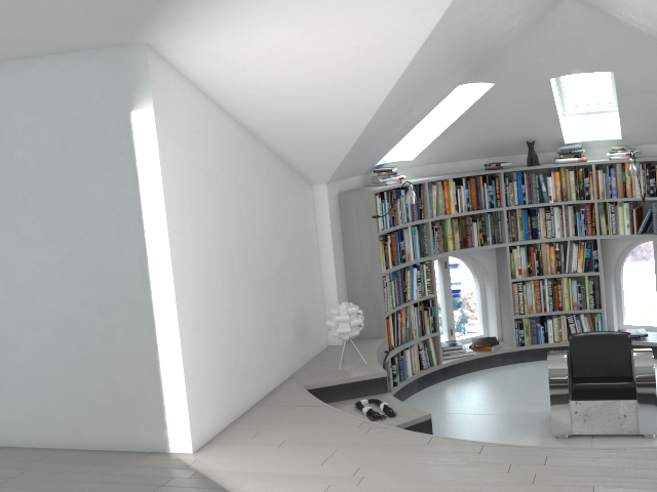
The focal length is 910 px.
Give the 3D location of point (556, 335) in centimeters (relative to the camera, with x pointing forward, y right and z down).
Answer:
(960, 241, 94)

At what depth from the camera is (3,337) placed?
625 cm

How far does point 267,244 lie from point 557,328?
12.8ft

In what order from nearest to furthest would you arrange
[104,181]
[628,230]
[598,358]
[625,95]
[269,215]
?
[104,181]
[269,215]
[598,358]
[625,95]
[628,230]

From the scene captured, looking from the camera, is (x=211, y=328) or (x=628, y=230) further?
(x=628, y=230)

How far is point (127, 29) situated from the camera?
538 centimetres

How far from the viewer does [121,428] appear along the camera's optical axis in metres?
6.05

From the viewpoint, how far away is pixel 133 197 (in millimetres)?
5738

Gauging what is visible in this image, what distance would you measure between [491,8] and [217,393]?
313 cm

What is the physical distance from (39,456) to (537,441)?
383 cm

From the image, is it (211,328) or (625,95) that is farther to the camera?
(625,95)

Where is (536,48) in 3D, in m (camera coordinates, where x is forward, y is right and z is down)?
(7.94, 1.83, -1.74)

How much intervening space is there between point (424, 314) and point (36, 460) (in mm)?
4267

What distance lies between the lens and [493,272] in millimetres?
9798

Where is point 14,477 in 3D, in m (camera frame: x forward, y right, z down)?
(5.79, -1.97, 1.45)

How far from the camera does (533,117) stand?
29.5 feet

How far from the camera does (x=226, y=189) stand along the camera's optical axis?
649cm

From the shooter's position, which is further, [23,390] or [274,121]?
[274,121]

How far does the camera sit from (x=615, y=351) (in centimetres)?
767

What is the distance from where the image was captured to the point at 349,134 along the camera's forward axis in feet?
22.6

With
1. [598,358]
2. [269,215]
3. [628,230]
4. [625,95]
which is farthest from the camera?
[628,230]

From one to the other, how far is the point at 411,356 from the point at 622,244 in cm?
263

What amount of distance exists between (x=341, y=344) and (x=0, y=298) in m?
3.17
